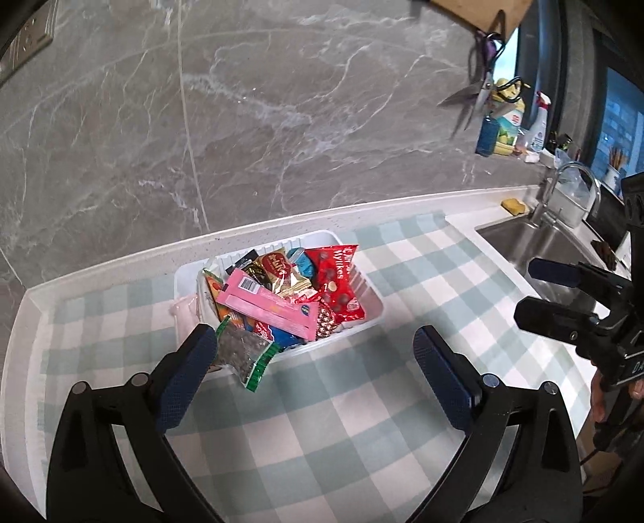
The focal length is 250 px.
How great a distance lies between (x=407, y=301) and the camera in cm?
36.6

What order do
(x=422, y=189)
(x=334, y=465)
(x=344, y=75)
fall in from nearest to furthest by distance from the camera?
(x=334, y=465), (x=344, y=75), (x=422, y=189)

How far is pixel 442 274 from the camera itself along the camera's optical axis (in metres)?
0.411

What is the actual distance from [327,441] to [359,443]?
0.036 meters

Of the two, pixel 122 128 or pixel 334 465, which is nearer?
pixel 334 465

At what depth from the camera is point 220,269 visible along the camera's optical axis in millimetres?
378

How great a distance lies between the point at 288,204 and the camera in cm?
40.6

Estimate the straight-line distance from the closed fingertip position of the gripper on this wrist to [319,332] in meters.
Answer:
0.171

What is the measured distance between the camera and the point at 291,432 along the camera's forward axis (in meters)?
0.225

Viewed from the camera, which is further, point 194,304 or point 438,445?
point 194,304

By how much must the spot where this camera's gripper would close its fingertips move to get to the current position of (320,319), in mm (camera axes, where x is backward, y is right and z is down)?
(-174, 9, 41)

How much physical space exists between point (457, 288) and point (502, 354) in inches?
5.73

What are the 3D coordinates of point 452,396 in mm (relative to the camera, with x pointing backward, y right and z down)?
(-69, 49, 49)

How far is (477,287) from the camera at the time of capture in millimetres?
389

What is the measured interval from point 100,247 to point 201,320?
0.235m

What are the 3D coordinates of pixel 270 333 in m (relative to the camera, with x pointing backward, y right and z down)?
(-0.273, -0.050, 0.085)

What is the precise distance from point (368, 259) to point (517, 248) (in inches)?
30.27

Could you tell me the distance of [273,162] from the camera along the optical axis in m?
0.347

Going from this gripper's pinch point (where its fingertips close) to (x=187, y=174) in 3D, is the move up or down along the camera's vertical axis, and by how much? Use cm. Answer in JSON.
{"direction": "up", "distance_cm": 15.3}

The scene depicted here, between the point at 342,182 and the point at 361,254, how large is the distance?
0.132m

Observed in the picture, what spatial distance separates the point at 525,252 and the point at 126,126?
1220 mm

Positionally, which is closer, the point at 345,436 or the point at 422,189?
the point at 345,436

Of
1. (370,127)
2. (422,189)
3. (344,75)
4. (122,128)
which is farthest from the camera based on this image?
(422,189)

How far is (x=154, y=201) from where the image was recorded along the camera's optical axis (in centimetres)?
30.6

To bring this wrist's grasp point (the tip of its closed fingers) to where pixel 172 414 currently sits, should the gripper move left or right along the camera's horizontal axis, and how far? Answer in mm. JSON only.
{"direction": "left", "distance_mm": 48}

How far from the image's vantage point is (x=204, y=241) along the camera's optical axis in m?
0.373

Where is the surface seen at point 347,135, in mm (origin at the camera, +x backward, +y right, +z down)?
(-358, 53, -195)
